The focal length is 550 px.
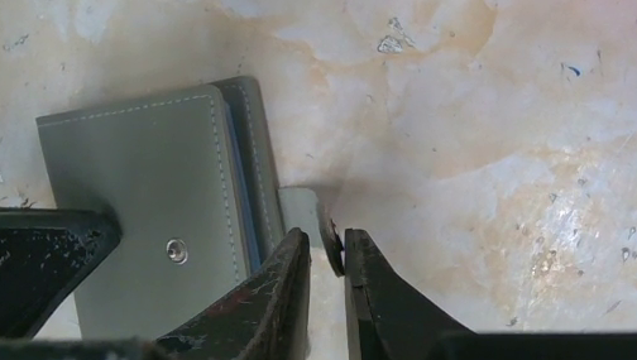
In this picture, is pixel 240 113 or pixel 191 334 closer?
pixel 191 334

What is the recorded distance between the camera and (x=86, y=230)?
179 mm

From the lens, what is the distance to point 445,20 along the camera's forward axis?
17.5 cm

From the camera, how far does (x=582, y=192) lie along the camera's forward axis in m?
0.173

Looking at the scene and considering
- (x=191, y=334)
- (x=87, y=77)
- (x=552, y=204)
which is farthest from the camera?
(x=87, y=77)

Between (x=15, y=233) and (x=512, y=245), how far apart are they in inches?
6.02

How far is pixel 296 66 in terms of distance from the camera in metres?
0.187

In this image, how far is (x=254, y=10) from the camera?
18.8 centimetres

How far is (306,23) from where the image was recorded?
18.5 centimetres

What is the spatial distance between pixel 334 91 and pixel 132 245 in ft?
0.285

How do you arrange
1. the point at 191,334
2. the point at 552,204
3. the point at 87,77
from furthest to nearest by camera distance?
the point at 87,77 > the point at 552,204 > the point at 191,334

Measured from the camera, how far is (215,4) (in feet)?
0.625

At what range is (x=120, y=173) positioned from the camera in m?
0.188

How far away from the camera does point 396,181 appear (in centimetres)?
18.5

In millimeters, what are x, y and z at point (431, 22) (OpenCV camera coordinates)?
(37, -52, 176)

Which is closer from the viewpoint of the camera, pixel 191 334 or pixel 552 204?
pixel 191 334

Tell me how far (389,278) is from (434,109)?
0.289 feet

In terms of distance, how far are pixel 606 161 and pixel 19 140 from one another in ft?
0.692

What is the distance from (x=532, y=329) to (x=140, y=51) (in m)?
0.170

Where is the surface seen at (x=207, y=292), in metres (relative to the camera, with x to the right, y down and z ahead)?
(-0.037, 0.037, 0.185)

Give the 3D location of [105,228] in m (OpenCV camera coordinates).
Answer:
(-0.071, 0.016, 0.187)

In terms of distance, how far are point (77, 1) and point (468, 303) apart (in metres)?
0.176

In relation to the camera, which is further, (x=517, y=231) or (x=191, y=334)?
(x=517, y=231)
